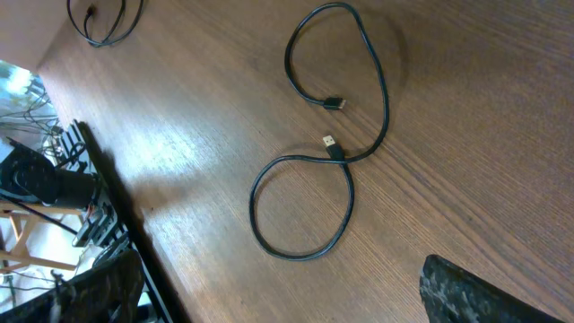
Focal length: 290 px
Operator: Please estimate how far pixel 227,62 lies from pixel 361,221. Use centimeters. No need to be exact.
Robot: 32 centimeters
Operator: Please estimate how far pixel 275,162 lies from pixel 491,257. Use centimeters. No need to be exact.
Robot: 25 centimeters
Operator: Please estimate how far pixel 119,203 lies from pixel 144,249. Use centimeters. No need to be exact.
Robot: 10 centimeters
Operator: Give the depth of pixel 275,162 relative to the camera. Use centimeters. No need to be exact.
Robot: 38 centimeters
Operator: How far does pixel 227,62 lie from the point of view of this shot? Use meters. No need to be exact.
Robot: 0.46 meters
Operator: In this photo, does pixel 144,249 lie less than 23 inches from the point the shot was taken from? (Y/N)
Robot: Y
